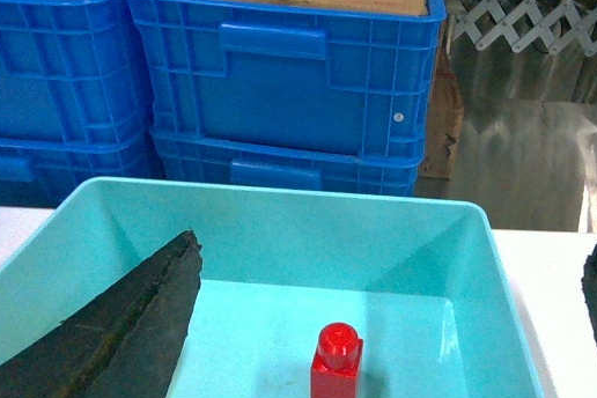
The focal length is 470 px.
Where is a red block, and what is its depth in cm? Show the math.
Position in the image: (338, 365)
Edge pixels: (313, 362), (359, 368)
Apparent size = √((359 − 313)² + (368 − 362)²) = 46 px
Physical size ≈ 3.0 cm
Distance = focal length × physical size ÷ apparent size = 470 × 3.0 ÷ 46 = 30.7 cm
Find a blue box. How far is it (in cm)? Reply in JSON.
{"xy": [264, 228], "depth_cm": 37.8}
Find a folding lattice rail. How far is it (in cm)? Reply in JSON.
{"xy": [552, 26], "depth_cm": 135.2}
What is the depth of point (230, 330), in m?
0.37
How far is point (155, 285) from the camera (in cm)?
8.0
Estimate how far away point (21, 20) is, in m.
0.43
